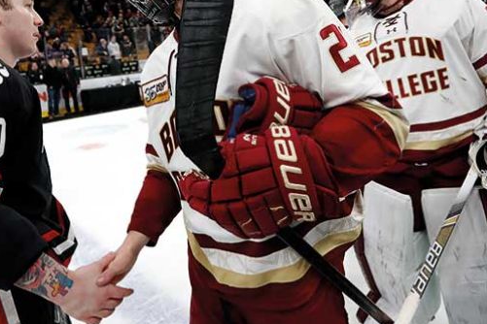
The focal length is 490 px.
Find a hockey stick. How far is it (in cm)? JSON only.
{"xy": [429, 266], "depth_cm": 153.0}
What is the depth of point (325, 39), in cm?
107.3
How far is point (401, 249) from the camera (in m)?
1.879
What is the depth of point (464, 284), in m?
1.703
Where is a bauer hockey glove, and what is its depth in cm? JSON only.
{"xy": [265, 183], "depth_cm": 94.3}
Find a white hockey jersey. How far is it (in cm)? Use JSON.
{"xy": [249, 56], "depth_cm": 110.8}
